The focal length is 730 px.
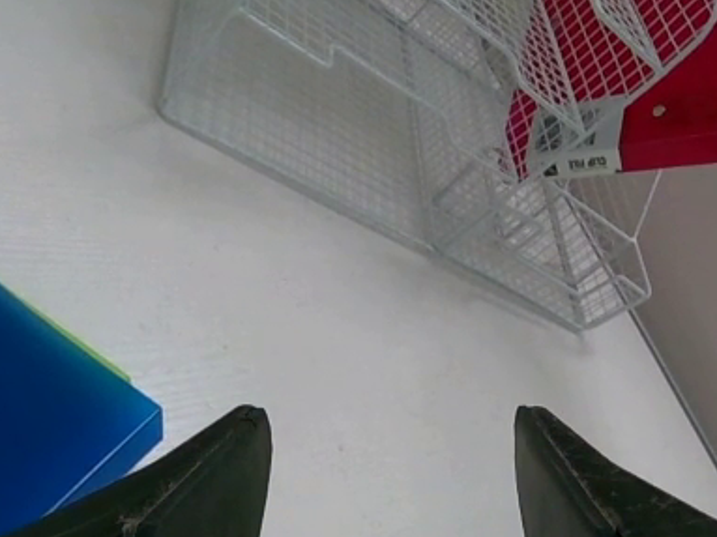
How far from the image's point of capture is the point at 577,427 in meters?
0.555

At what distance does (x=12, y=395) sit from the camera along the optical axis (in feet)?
0.947

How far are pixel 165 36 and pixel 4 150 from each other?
0.554 ft

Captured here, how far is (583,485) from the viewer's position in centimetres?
9.4

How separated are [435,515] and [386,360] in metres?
0.102

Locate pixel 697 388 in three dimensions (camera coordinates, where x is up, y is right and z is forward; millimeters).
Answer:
(-129, 367, 756)

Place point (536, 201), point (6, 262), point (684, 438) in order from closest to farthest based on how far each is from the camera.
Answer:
point (6, 262) < point (684, 438) < point (536, 201)

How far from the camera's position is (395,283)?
51.3cm

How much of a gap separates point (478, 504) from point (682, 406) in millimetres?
363

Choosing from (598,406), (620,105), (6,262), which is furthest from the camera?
(598,406)

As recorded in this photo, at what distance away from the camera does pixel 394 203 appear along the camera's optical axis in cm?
56.7

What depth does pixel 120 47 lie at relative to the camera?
18.69 inches

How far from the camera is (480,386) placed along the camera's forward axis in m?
0.506

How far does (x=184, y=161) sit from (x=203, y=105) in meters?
0.055

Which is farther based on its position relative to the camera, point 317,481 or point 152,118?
point 152,118

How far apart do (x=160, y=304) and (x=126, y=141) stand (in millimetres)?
107

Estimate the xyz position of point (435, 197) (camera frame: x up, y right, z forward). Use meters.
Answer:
(0.057, 0.063, 0.600)

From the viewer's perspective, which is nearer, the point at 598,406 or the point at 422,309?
the point at 422,309

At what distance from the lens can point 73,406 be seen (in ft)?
0.977

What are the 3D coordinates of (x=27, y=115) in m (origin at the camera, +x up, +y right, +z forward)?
(0.078, -0.169, 0.398)

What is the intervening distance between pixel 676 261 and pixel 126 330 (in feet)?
2.028

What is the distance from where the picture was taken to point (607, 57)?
51.3cm

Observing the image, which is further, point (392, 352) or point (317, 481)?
point (392, 352)
